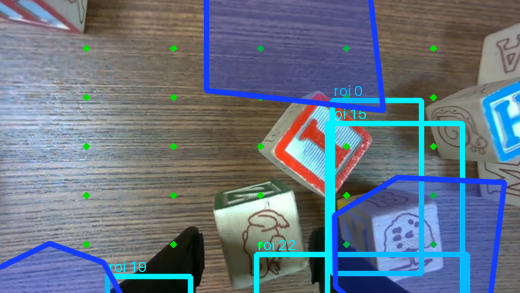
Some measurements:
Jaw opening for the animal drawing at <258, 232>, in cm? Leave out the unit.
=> 1.6
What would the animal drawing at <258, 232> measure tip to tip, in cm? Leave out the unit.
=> 2.4
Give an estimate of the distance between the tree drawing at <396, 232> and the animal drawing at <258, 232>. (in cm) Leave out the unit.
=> 5.6
